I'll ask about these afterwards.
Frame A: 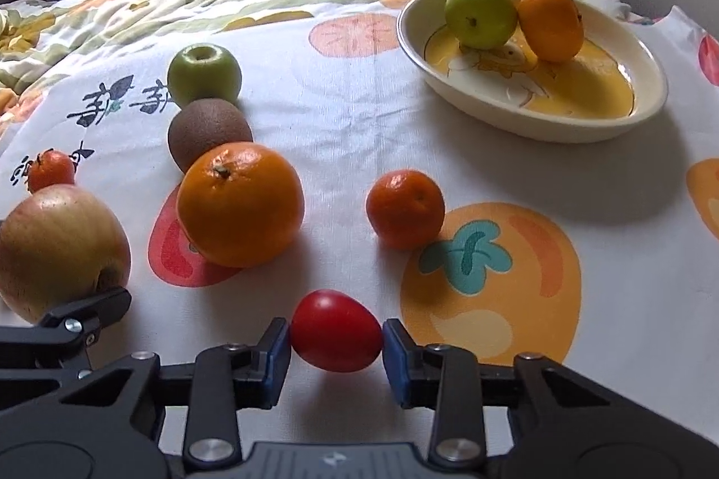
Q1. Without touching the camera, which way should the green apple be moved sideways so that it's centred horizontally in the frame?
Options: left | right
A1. left

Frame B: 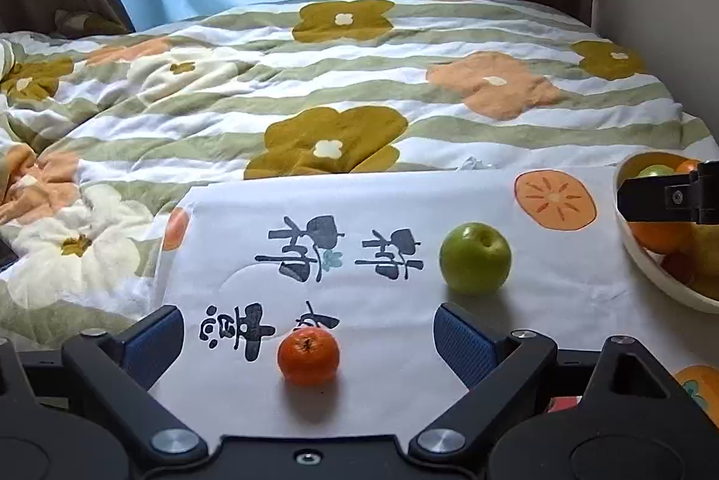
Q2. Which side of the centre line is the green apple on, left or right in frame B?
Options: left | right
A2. right

